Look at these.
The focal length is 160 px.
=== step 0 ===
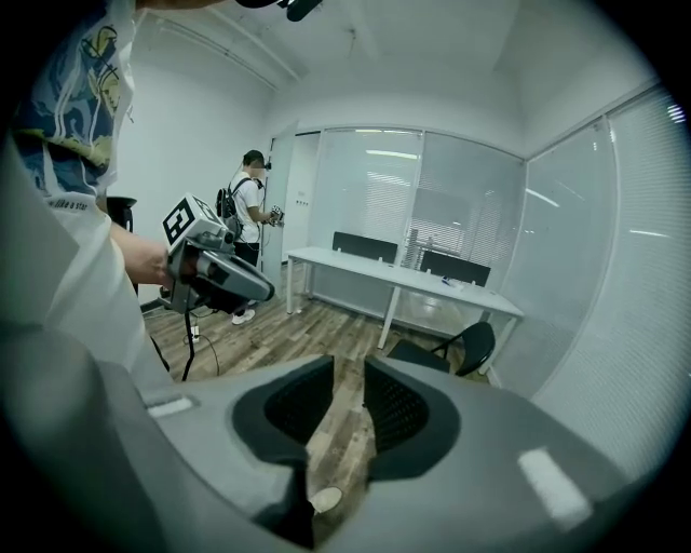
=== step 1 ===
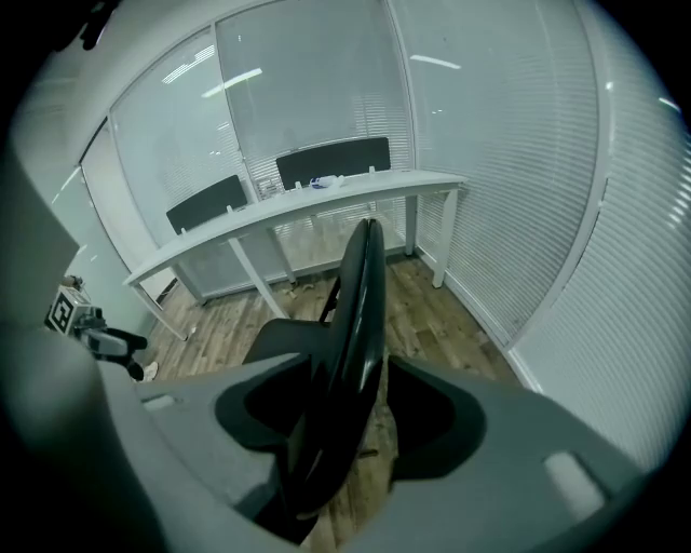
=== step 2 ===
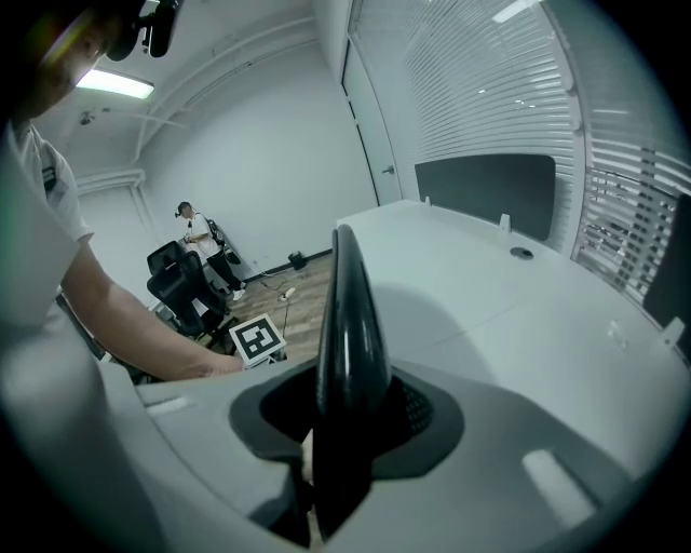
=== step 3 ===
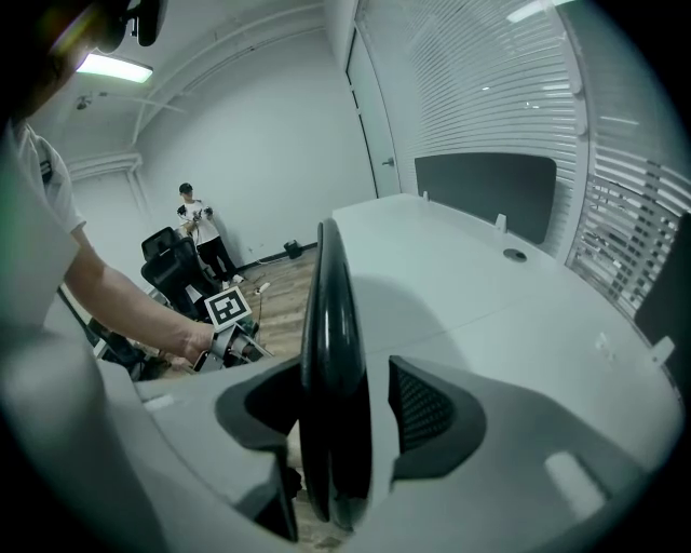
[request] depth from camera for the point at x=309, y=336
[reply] It's about 0.3 ft away.
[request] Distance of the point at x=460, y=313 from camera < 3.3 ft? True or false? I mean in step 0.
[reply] False
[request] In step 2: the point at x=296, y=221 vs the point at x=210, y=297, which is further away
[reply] The point at x=296, y=221 is the farther one.
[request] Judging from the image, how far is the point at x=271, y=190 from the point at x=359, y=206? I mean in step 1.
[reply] About 2.3 ft, straight-line.
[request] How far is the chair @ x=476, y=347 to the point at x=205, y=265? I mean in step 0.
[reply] ~3.3 ft
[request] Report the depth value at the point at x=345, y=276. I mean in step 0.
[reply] Estimated at 7.0 ft.
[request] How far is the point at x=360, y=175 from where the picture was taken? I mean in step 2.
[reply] It's about 6.7 ft away.
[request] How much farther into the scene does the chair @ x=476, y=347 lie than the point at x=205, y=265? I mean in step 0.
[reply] Around 1.6 ft deeper.
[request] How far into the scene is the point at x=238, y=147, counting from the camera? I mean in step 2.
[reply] Approximately 5.6 ft.
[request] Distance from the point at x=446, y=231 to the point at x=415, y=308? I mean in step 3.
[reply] I get 1.2 ft.
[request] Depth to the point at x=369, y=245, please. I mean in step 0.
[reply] Somewhere near 6.2 ft.
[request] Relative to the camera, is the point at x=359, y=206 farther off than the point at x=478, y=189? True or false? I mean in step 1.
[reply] True
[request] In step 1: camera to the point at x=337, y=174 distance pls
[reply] Roughly 3.4 ft.
